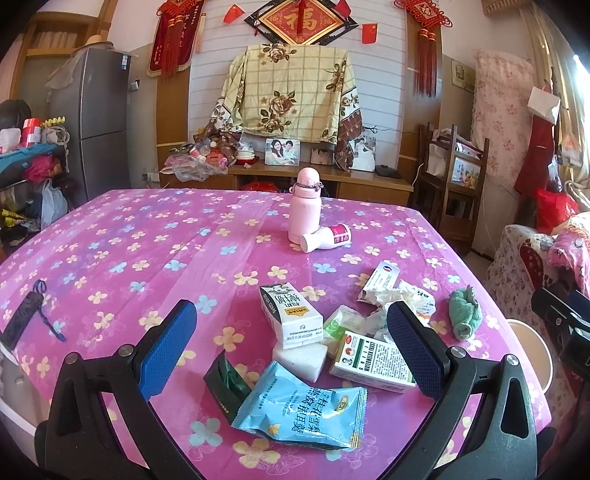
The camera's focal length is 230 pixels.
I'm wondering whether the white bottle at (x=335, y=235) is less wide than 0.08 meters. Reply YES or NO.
YES

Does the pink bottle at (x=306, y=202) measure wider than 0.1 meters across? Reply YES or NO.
NO

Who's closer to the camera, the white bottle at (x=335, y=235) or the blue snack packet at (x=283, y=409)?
the blue snack packet

